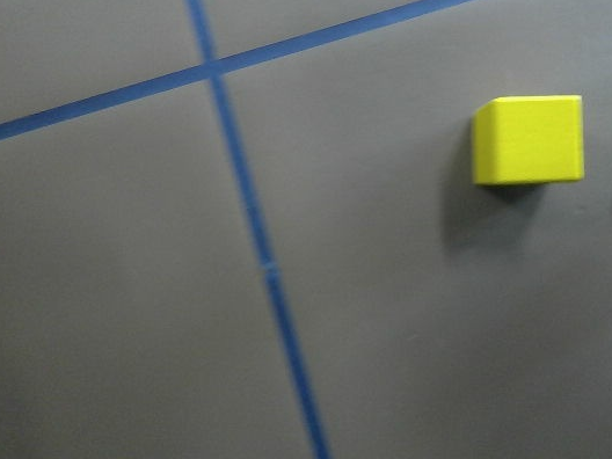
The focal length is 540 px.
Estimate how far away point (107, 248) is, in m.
0.34
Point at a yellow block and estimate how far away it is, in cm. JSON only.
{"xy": [529, 140], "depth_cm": 30.7}
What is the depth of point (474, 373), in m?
0.35
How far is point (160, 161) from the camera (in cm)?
34.6
